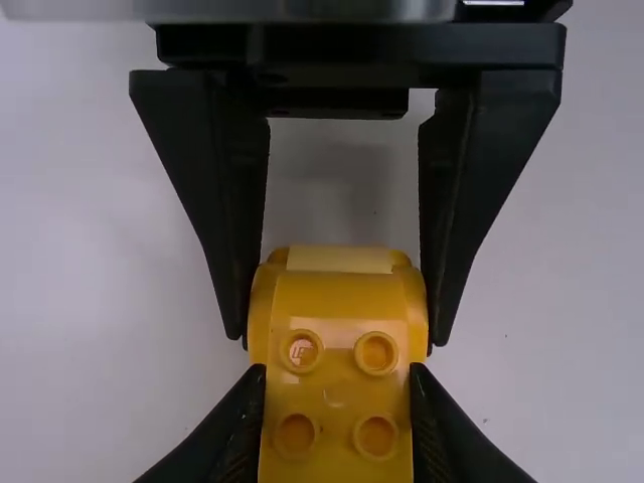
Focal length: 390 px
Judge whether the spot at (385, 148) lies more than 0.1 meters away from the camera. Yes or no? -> yes
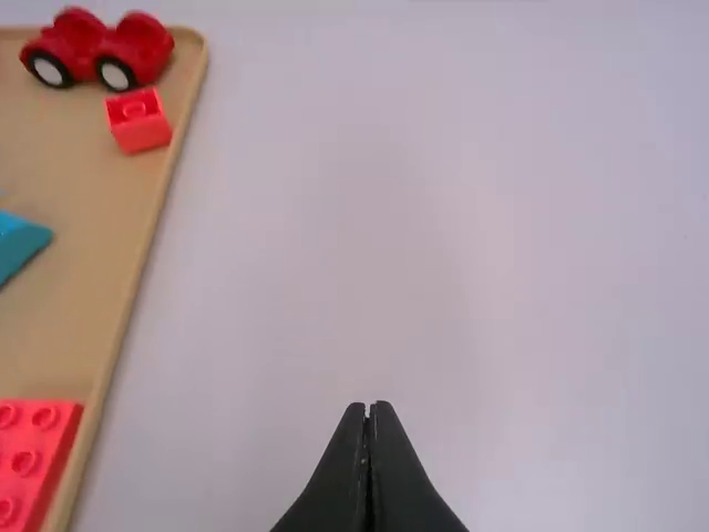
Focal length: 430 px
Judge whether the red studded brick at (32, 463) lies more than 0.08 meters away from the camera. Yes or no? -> yes
